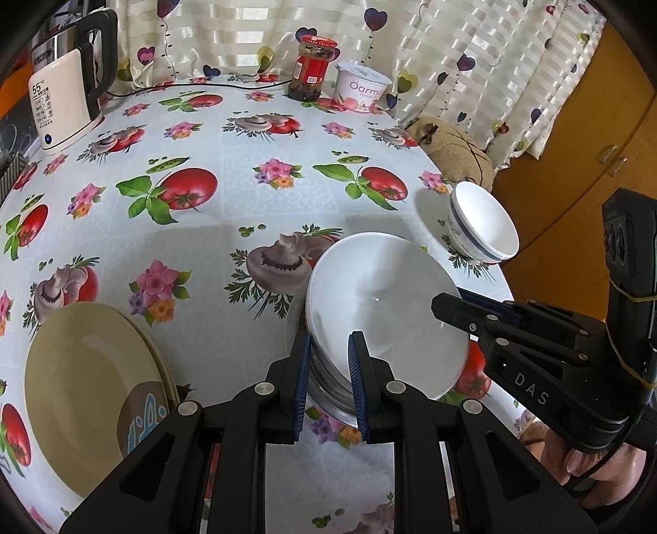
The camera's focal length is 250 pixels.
If I'm looking through this camera, how far away is the yogurt tub near [361, 88]? Round it.
=> 38cm.
which of the red-lidded jar near [312, 68] and the spot at [319, 353] does the camera see from farther away
=> The red-lidded jar near [312, 68].
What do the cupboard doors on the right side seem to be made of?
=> They seem to be made of wood with an orange-brown finish.
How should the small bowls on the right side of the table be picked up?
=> Gently by the rim, keeping the stack level
How much greater is the camera distance to the spot at [329, 102] than to the spot at [514, 238]? Round it.
=> 17cm.
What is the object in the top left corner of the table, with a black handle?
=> An electric kettle
